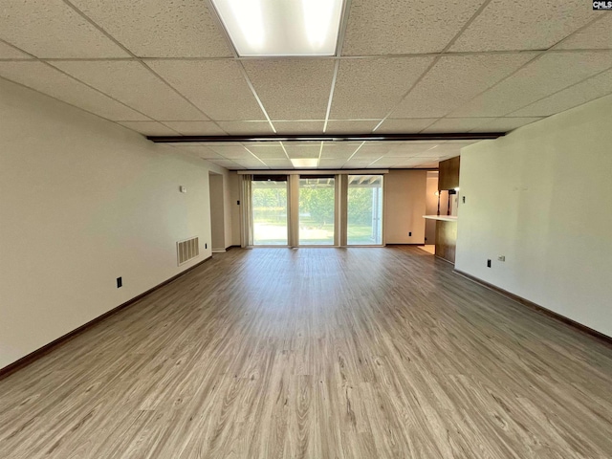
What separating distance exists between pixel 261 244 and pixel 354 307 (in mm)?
5175

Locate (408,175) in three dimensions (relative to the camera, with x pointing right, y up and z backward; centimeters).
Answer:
(324, 170, -785)

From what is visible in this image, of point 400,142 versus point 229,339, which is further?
point 400,142

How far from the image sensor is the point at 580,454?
1369 mm

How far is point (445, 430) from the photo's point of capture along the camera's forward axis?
152cm

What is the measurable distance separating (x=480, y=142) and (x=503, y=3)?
355cm

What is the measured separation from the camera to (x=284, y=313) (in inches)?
125

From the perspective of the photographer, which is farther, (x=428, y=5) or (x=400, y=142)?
(x=400, y=142)

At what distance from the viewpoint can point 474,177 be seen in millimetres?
4438

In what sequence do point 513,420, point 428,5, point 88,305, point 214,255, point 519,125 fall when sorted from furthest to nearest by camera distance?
point 214,255
point 519,125
point 88,305
point 513,420
point 428,5

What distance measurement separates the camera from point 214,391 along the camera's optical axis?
1.84 meters

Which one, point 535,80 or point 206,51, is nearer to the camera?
point 206,51

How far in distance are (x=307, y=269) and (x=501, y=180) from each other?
12.1 feet

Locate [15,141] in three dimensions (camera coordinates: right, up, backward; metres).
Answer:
(-2.41, 0.74, -2.07)

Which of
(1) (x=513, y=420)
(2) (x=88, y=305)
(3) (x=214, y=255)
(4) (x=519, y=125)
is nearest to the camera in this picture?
(1) (x=513, y=420)

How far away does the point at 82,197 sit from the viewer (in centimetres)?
268

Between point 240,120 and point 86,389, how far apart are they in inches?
115

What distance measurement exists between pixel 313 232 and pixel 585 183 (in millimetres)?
6074

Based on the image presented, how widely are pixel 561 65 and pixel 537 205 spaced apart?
1.93 m

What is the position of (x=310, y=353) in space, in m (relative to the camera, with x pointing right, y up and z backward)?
(0.04, -1.15, -2.31)

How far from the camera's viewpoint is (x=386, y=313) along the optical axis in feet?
10.4

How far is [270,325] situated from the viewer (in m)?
2.84

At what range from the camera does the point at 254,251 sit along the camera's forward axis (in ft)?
24.1
